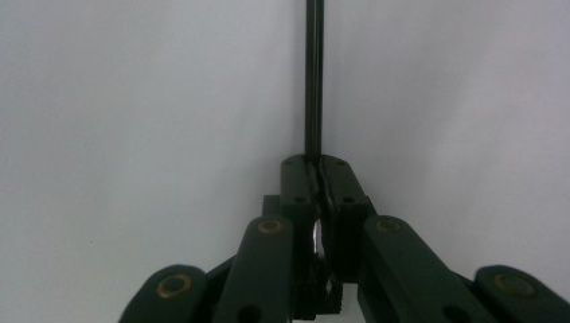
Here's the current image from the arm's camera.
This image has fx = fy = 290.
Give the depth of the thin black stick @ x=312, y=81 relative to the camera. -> 98 millimetres
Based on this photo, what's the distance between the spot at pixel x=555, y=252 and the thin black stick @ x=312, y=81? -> 120 millimetres
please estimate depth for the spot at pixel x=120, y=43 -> 96 millimetres
